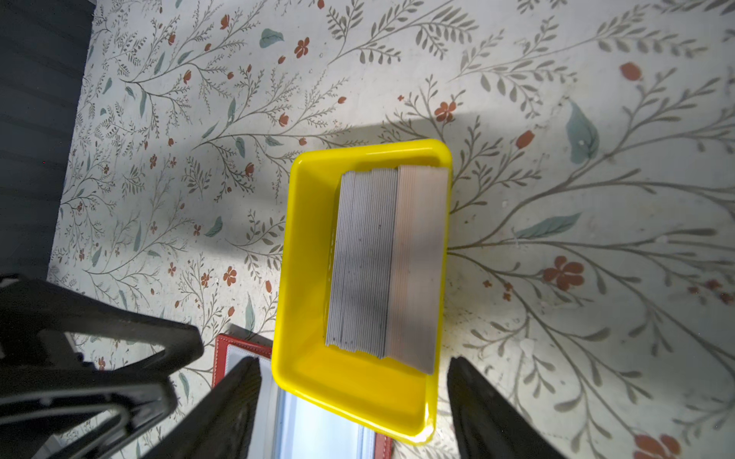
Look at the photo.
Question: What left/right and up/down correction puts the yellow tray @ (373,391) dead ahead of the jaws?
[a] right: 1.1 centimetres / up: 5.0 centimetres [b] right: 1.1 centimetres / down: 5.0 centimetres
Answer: [b] right: 1.1 centimetres / down: 5.0 centimetres

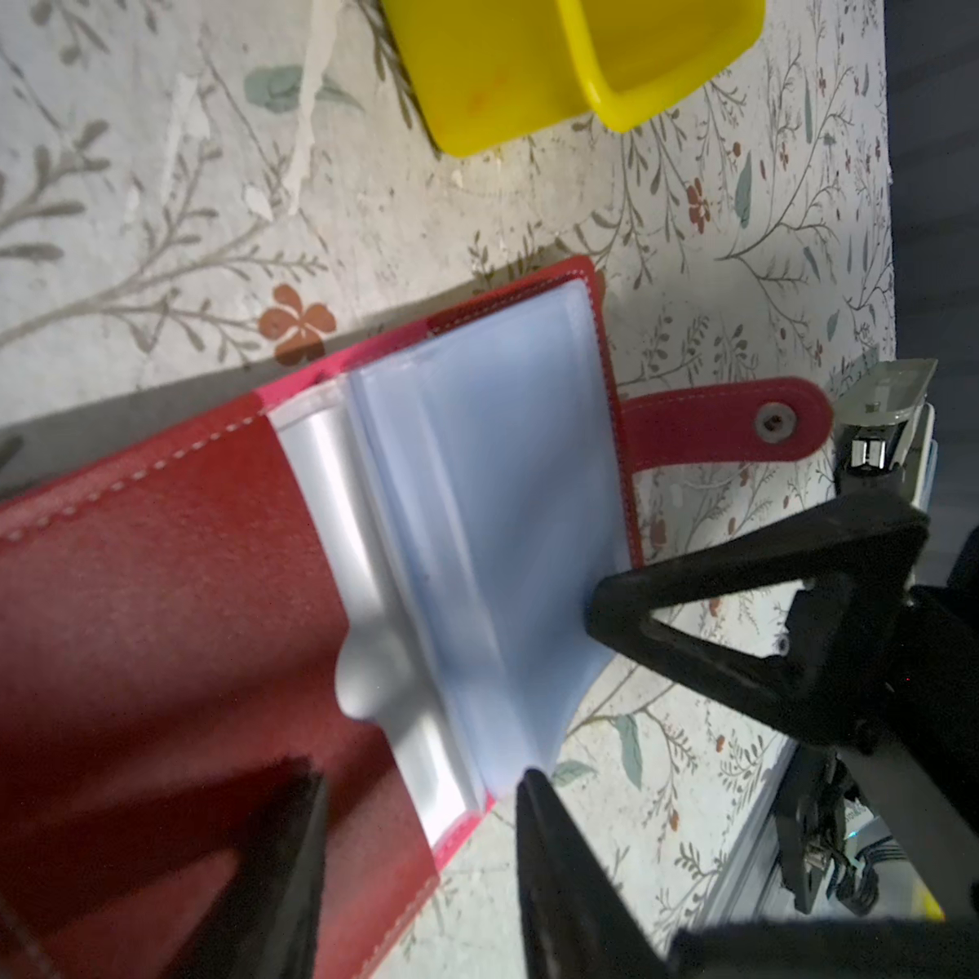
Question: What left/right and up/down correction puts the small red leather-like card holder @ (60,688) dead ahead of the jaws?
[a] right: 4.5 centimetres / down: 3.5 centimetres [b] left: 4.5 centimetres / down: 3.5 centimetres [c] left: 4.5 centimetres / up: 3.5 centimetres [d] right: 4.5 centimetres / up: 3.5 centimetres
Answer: [c] left: 4.5 centimetres / up: 3.5 centimetres

